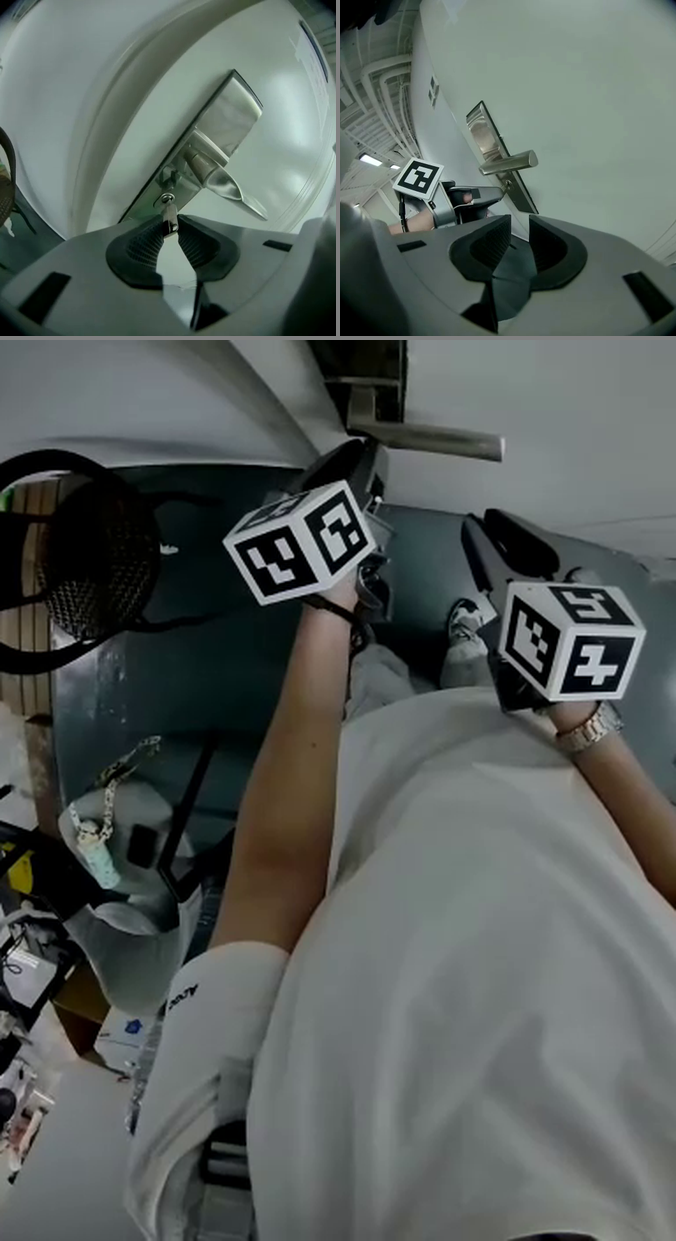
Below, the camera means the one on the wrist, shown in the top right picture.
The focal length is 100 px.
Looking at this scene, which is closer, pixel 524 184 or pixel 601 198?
pixel 601 198

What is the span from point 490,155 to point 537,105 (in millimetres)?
153

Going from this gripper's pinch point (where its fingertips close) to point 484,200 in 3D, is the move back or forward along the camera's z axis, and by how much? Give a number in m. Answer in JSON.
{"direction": "forward", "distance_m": 0.073}

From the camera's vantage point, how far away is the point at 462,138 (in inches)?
18.00

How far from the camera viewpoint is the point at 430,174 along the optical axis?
0.474ft

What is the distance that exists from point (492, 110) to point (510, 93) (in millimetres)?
52

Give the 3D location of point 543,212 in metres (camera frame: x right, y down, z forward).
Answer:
(0.107, 0.139, 0.275)

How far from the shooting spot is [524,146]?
188 millimetres

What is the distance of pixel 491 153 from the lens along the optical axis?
23.6 centimetres

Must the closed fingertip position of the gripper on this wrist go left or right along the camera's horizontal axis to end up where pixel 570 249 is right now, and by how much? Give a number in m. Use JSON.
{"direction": "right", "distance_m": 0.029}

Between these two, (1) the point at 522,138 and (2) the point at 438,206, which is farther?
(1) the point at 522,138

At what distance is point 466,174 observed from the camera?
0.72 m

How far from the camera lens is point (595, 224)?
18.0 centimetres

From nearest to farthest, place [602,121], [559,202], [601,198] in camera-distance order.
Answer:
[602,121] → [601,198] → [559,202]

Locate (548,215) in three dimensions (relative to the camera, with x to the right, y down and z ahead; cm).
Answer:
(12.0, 14.7, 27.0)

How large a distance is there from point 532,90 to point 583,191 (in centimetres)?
20.4

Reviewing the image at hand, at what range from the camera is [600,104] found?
0.08 m

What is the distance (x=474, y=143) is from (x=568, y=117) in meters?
0.24

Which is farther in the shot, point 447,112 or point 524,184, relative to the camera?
point 447,112

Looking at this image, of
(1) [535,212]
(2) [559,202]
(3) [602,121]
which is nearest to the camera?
(3) [602,121]

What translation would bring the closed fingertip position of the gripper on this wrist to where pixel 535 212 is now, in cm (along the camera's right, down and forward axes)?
(7.8, 8.7, 17.9)

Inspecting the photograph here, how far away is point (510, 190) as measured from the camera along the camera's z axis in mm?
283

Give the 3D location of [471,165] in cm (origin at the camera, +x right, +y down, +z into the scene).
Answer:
(-21.0, -1.7, 56.2)

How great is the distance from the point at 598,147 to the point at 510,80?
0.571 feet

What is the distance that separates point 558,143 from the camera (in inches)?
5.78

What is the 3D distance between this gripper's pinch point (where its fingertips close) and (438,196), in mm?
113

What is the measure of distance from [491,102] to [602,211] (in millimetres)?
333
